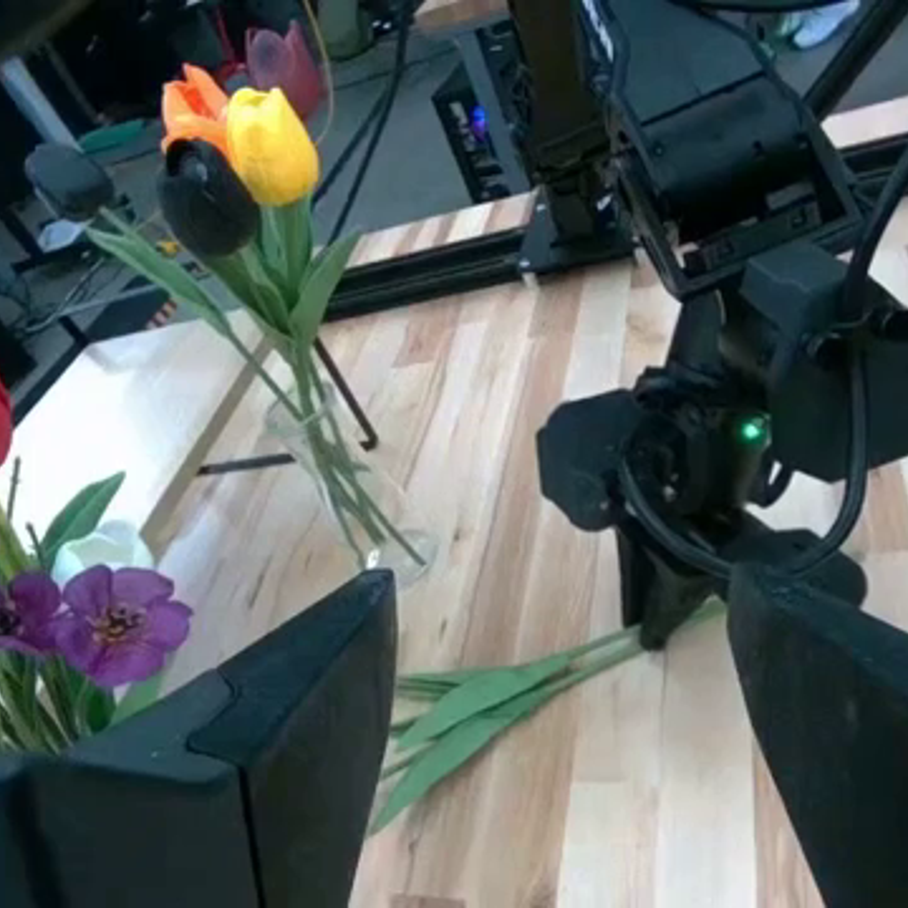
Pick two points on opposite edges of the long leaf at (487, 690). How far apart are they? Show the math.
Real span ≈ 9.7 cm
Edges: (407, 731), (562, 653)
Apparent span = √((562 − 407)² + (731 − 653)²) = 174 px
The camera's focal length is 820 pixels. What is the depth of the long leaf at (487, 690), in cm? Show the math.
Distance = focal length × real span / apparent span = 820 × 9.7 / 174 = 45.7 cm
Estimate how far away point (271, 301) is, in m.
0.378
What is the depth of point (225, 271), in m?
0.347
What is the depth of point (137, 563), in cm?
28.2
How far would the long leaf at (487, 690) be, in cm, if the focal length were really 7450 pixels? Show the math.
Distance = focal length × real span / apparent span = 7450 × 9.7 / 174 = 415.3 cm
